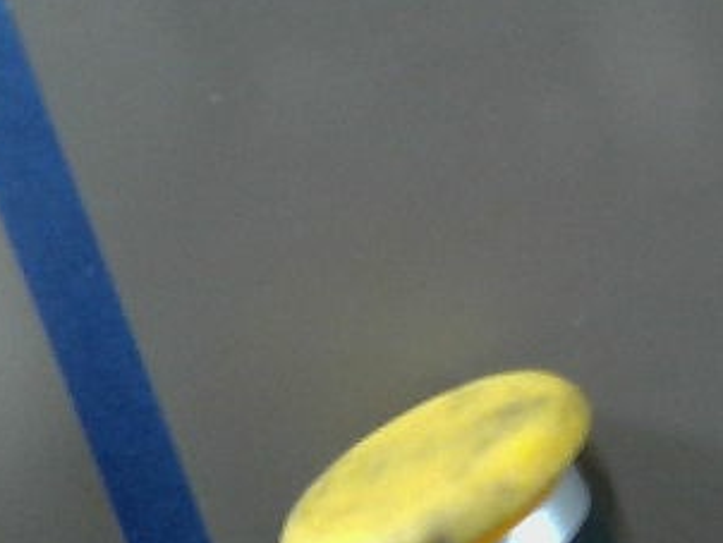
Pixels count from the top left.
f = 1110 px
Estimate the distance between the camera and point (61,498). (Unit: cm) Approximately 14.9 centimetres
Give me the range from the camera to point (51,96). (Unit: cm) Approximately 14.2 centimetres
Measure point (29,194) to point (657,202), straight line. (Unit: cm) Approximately 7.9 centimetres
How far is point (61,498) from point (51,96)? (Unit: cm) Approximately 5.1 centimetres
